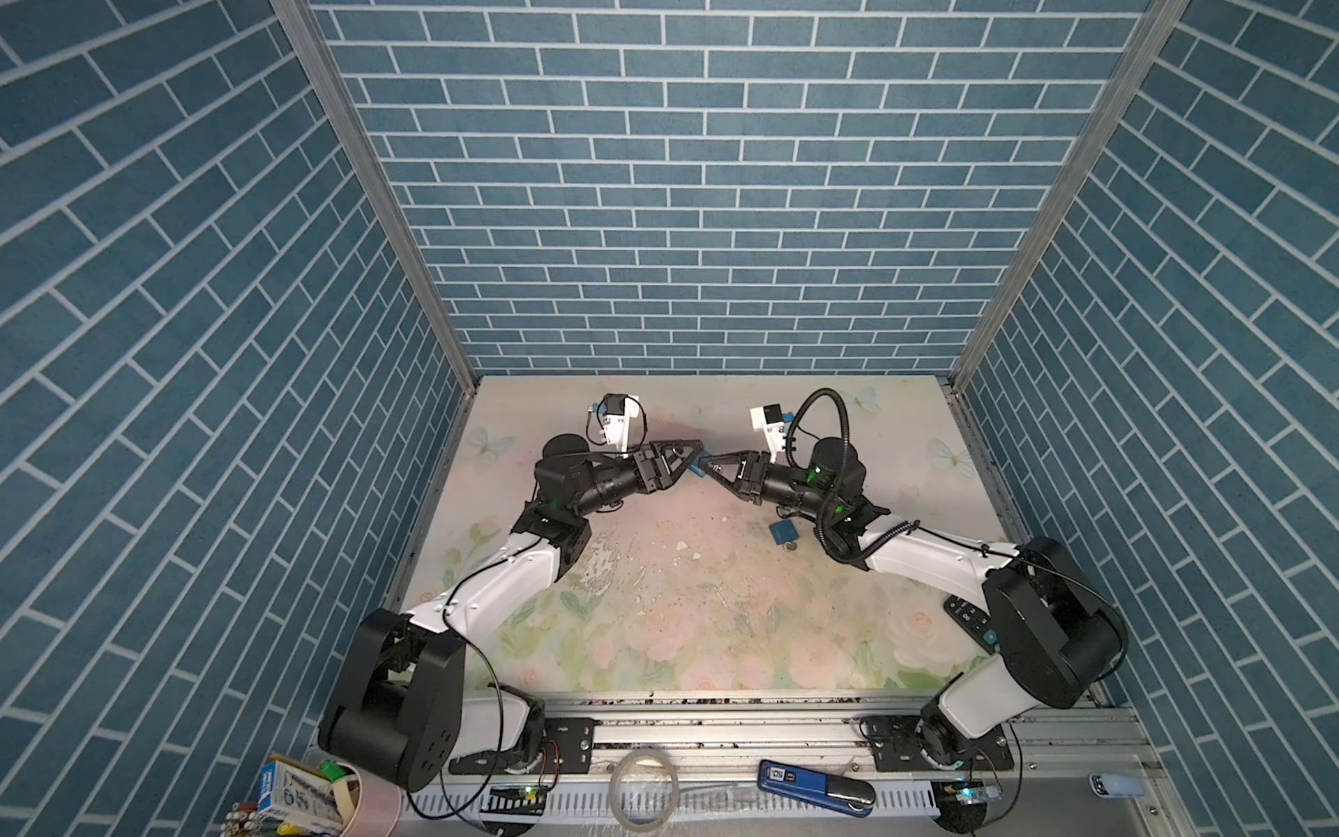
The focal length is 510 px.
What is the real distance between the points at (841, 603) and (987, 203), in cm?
77.5
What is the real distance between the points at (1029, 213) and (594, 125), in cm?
80.2
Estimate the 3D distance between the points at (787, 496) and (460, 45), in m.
0.811
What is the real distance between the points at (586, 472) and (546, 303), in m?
0.597
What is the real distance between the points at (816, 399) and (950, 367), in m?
0.733
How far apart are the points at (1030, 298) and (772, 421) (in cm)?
66.2
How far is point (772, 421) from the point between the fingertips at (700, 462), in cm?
12.3
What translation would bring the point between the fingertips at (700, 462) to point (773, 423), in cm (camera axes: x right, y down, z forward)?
10.8, -5.9, -1.5
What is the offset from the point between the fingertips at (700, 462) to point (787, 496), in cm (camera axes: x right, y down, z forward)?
12.1, 4.5, -5.1
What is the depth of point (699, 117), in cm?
82.3
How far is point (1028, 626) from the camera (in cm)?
45.2
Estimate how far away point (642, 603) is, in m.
0.891
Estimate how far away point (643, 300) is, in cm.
110.0
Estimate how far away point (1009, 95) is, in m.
0.806
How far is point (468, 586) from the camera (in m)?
0.507
